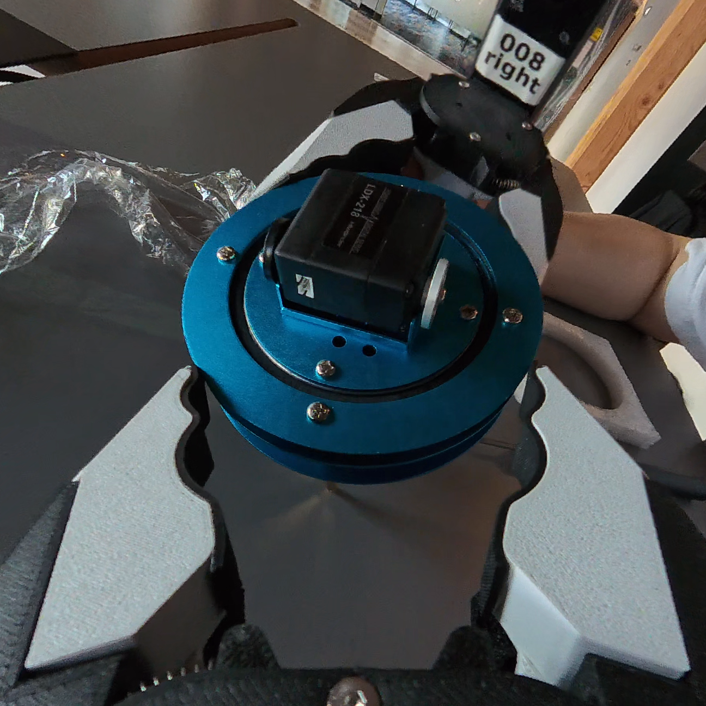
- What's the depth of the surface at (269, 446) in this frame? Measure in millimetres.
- ~127 millimetres
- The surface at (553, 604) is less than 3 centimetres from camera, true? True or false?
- false
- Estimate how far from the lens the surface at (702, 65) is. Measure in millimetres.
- ~4616 millimetres
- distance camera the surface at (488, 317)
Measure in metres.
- ~0.146 metres
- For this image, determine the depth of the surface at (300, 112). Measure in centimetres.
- ~50.6 centimetres
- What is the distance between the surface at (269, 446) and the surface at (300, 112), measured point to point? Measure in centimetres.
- ~47.4 centimetres
